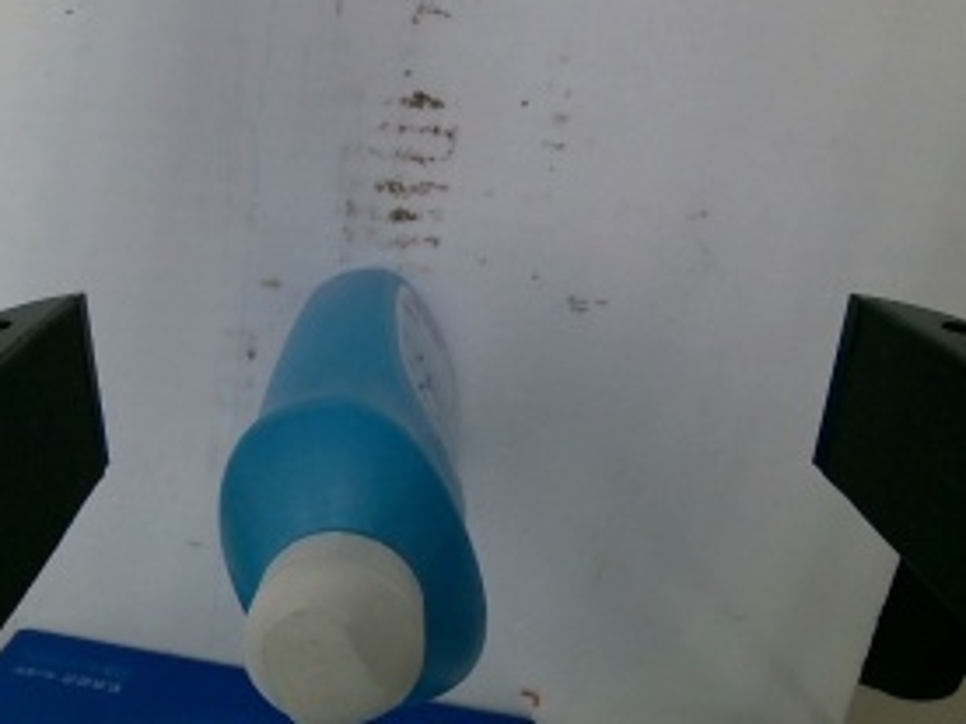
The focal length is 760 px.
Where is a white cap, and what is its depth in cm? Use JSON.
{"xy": [337, 603], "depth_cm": 12.7}
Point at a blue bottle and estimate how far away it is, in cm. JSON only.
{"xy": [348, 550], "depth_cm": 13.9}
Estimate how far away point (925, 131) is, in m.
0.29
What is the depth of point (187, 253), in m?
0.31
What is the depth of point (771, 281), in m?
0.31
